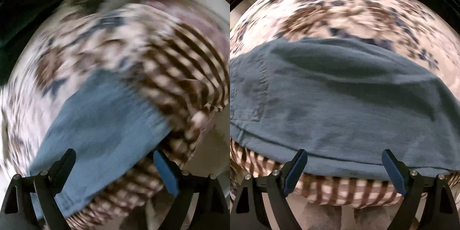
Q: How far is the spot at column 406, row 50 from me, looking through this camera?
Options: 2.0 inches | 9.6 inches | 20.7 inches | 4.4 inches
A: 9.6 inches
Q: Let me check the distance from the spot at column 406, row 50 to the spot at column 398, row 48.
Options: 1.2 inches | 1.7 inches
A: 1.2 inches
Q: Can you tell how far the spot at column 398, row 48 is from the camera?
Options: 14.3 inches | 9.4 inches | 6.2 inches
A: 9.4 inches
